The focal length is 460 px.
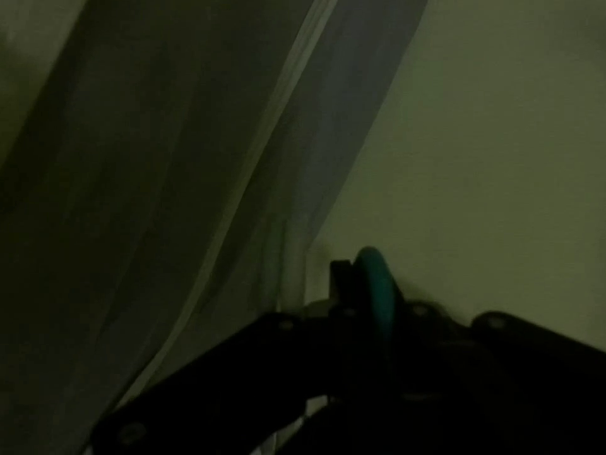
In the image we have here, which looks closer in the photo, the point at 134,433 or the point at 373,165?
the point at 134,433

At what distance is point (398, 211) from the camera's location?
0.57 m

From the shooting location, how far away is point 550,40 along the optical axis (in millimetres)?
645

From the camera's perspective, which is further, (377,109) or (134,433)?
(377,109)

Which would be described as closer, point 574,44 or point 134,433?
point 134,433

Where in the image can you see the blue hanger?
[377, 291]

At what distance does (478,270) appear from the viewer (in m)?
0.55

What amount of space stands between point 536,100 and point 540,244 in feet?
0.63

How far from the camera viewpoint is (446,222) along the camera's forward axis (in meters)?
0.57

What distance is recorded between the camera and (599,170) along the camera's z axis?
1.927 ft

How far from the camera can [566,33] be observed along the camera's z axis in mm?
648

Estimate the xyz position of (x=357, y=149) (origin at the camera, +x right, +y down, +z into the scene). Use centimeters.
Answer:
(6.6, -9.5, 57.1)

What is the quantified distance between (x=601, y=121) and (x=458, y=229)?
238 mm

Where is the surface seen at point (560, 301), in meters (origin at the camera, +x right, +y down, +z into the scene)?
(0.288, 0.083, 0.539)

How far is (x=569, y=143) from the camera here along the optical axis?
599 mm

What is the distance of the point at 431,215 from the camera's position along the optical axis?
1.864 ft

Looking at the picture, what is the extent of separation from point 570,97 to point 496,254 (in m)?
0.24

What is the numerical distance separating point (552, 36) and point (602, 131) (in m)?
0.15
